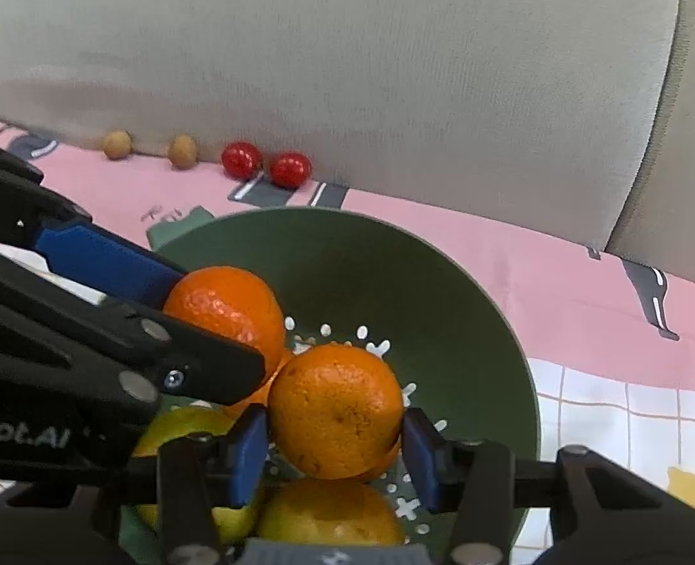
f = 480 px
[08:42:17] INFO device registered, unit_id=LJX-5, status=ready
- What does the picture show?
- A robot gripper is holding an orange citrus fruit over a green colander with more fruit in it.
- Work out how far the green colander bowl at <467, 321> is from the camera's viewpoint.
- 0.207 m
- Next, the distance between the surface at <83, 507> and the green colander bowl at <467, 321>.
- 0.174 m
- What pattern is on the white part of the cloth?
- A grid of thin lines
- please estimate depth for the surface at <21, 243>
- 0.115 m
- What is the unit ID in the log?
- The unit ID is LJX-5.
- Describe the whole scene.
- Black grippers with blue pads are at work over a dark green colander containing orange and yellowish-green citrus fruits. The colander sits on a pink and white patterned cloth. Behind it, two small brown round items and two shiny red ones are lined up against a grey padded surface.
